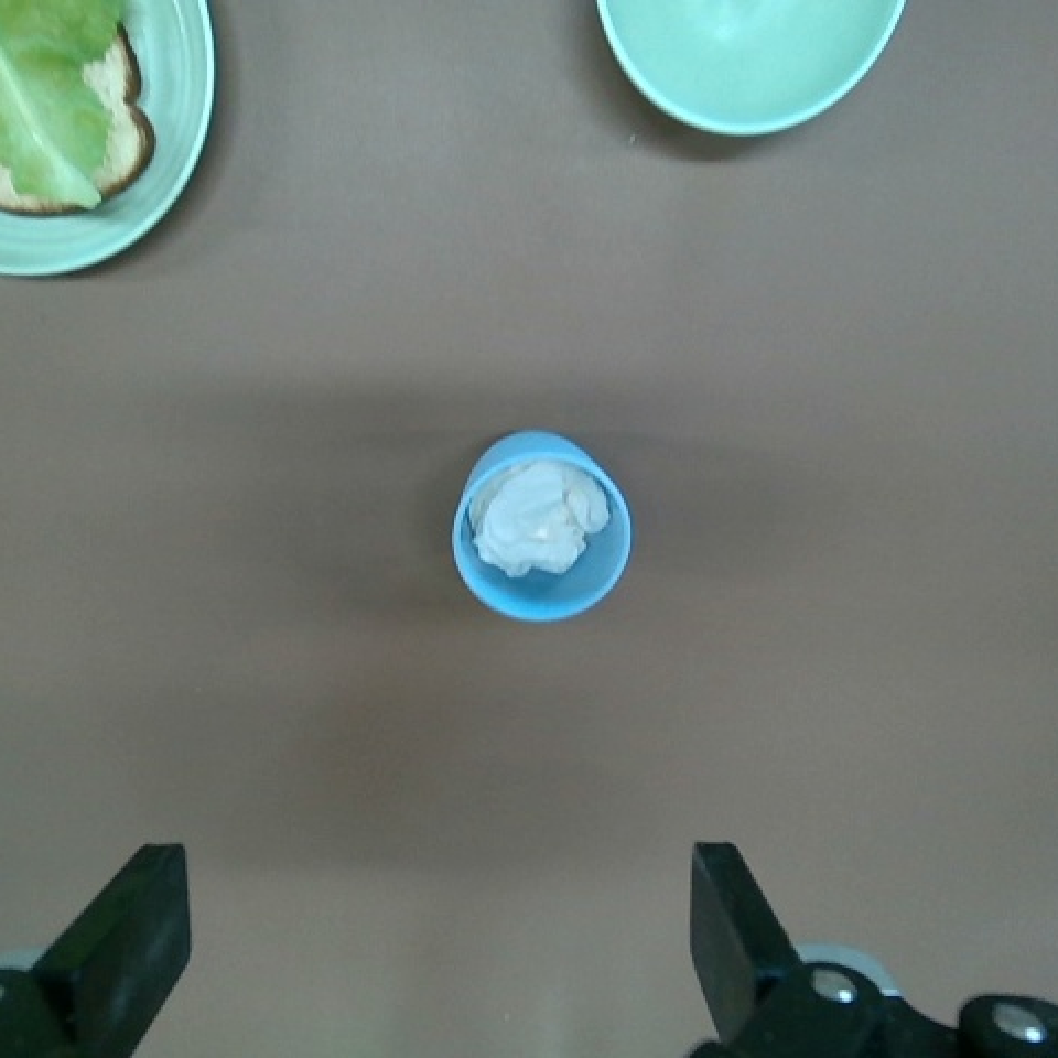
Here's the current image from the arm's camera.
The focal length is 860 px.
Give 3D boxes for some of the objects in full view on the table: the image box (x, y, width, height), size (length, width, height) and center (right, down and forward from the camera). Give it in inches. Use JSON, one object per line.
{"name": "blue cup", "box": [452, 430, 181, 192], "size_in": [3.1, 3.1, 3.6], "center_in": [0.2, -0.3, 17.0]}

